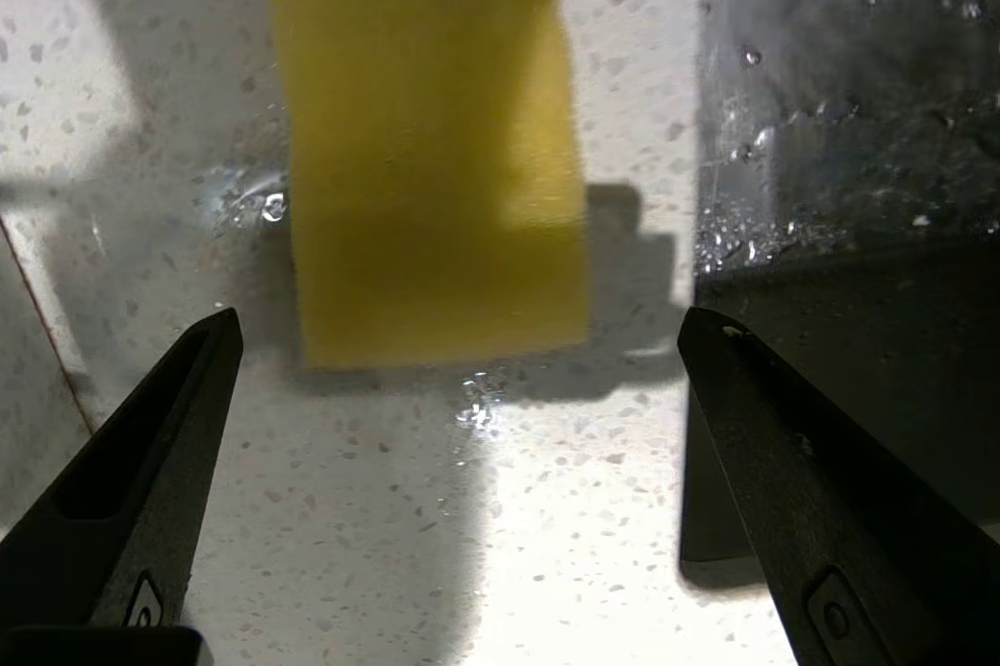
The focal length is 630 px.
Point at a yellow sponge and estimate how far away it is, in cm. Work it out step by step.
Position in the image: (437, 185)
Edges: (291, 186), (577, 160)
Size in the image = √((577 - 291)² + (186 - 160)²) = 287 px
Actual size ≈ 5.8 cm
Distance from the camera = focal length · actual size / size in the image = 630 · 5.8 / 287 = 12.7 cm
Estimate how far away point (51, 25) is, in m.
0.121
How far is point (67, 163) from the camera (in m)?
0.132
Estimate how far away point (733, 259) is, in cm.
37.0
